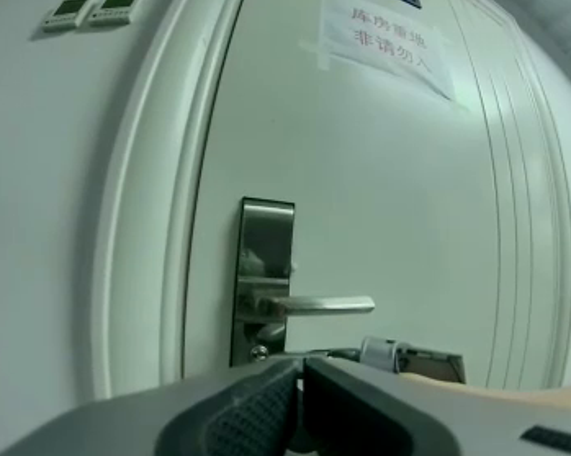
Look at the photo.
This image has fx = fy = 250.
| spatial distance the paper sign at pixel (382, 43) to point (177, 241) | 51.6 cm |
| lock plate (x, y) | (264, 265) |
